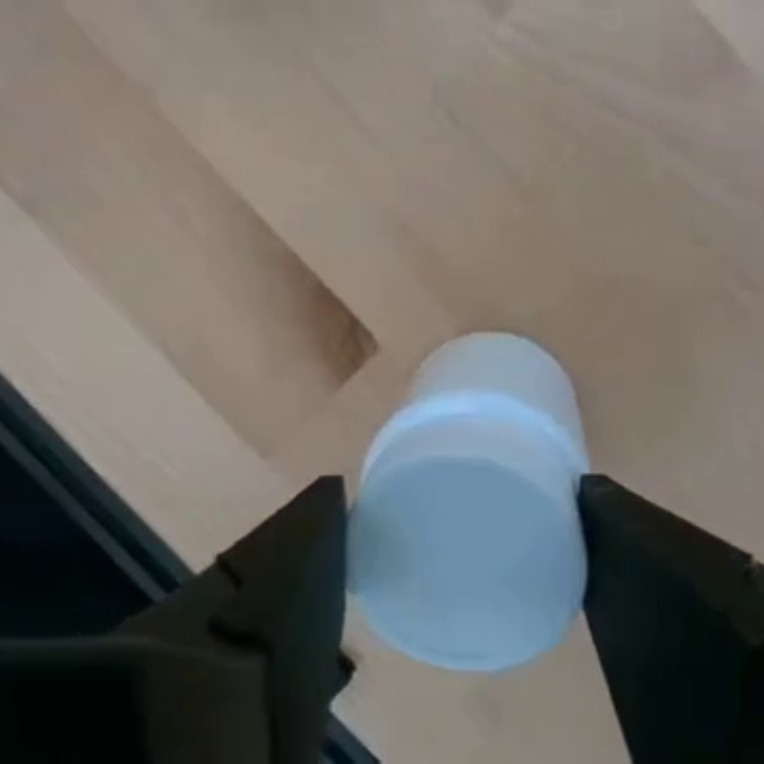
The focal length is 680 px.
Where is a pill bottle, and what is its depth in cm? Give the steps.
Pixel: (465, 506)
Opposite edges: (358, 498), (576, 502)
Span in pixels = √((576 - 358)² + (502 - 498)²) = 218 px
Physical span ≈ 3.1 cm
Depth = focal length × physical span / span in pixels = 680 × 3.1 / 218 = 9.7 cm
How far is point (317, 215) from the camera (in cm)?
16.1
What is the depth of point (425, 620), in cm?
9.9
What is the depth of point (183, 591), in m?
0.066
